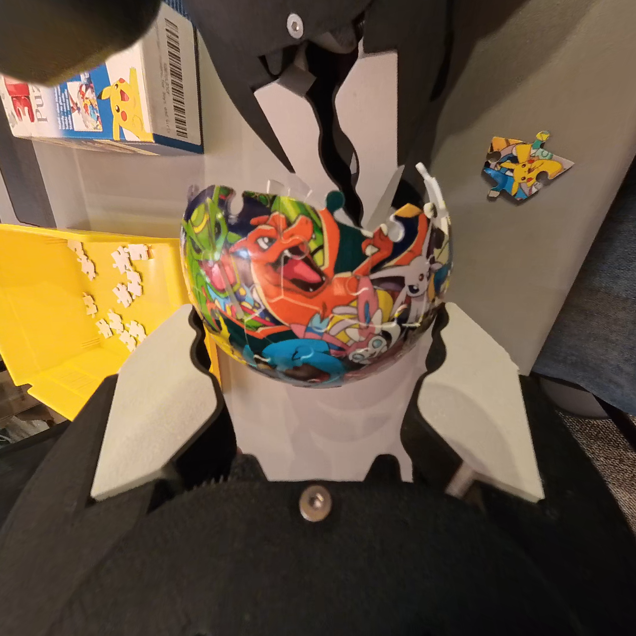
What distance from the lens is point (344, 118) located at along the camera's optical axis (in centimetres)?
11.1

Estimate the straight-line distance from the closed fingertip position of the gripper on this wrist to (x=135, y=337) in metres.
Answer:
0.349

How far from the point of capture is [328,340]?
8.5cm

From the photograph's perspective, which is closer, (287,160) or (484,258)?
(287,160)

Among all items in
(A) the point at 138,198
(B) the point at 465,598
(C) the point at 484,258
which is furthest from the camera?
(A) the point at 138,198

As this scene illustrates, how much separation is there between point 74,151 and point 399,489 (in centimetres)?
45.3

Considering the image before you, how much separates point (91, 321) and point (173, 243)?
313 mm

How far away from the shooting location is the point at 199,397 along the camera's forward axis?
0.242 feet

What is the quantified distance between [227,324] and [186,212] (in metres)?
0.040

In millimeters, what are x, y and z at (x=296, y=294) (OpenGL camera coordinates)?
(-6, 7, -77)

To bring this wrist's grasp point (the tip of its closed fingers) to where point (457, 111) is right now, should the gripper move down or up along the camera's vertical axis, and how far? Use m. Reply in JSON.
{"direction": "up", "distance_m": 0.106}

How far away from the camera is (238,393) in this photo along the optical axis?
0.322 m

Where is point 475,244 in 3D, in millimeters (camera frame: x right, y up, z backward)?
(99, 46, -168)

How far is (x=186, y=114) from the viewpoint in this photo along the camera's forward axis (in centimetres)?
21.0

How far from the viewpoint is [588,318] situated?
0.185m

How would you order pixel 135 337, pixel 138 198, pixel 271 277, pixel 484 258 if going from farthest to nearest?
pixel 135 337 > pixel 138 198 > pixel 484 258 > pixel 271 277

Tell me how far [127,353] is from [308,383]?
41.1 cm

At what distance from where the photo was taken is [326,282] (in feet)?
0.248

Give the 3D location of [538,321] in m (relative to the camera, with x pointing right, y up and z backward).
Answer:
(0.137, -0.002, -0.166)

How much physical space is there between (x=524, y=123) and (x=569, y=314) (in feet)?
0.439

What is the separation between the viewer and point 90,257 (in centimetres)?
36.2

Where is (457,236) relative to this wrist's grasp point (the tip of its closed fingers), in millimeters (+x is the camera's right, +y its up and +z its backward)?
(89, 42, -28)

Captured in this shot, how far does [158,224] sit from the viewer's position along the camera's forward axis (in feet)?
0.941

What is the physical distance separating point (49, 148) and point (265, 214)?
0.442 meters

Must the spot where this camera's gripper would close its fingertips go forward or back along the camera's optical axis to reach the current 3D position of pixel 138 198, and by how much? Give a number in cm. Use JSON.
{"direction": "forward", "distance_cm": 14.4}

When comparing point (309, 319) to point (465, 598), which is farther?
point (309, 319)

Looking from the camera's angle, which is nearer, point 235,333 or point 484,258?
point 235,333
